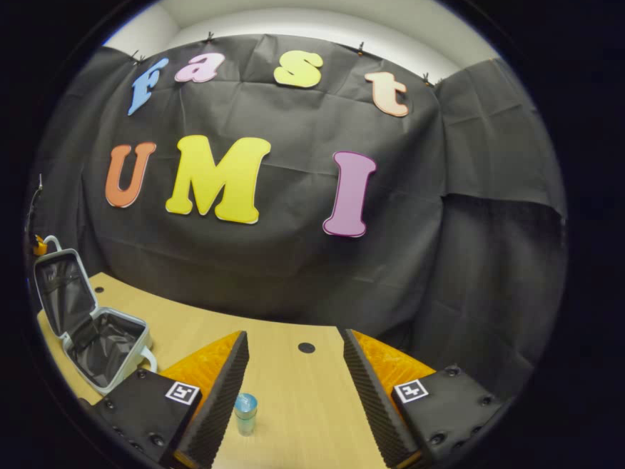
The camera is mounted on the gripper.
How far is the spot at pixel column 187, row 233 from me, looking through this camera (millimeters)? A rough figure will do. -> Maybe 708 millimetres.
How far is the spot at pixel column 271, row 139 from me, looking through this camera (millimeters)? A rough figure will do. -> Maybe 710 millimetres.
How far is the spot at pixel column 114, row 254 from me, looking through this camera (millimeters)? A rough figure will do. -> Maybe 696 millimetres.
How far is the spot at pixel column 439, row 168 from me, looking through this camera (millimeters)? A rough figure will do. -> Maybe 815 millimetres.
How far is the spot at pixel column 346, row 218 from me, looking through this camera (millimeters)? A rough figure will do. -> Maybe 765 millimetres.
How far is the spot at pixel column 236, row 150 from me, looking through this camera (millimeters)? A rough figure will do. -> Maybe 699 millimetres.
